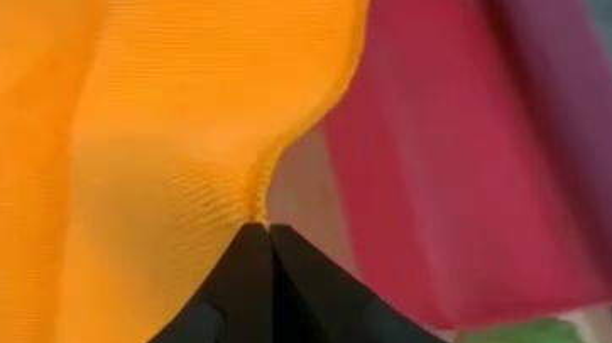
does the camera sit more than 990 millimetres from the spot at (609, 90)
(Y/N)
N

If you measured straight from the spot at (609, 90) to the spot at (295, 156) with a ruler, what would you get?
In the real scene, the spot at (609, 90) and the spot at (295, 156) are separated by 226 millimetres, point to point.

The spot at (278, 239) and the spot at (545, 173): which of them is farther from the lens?
Between the spot at (545, 173) and the spot at (278, 239), the one that lies farther from the camera is the spot at (545, 173).

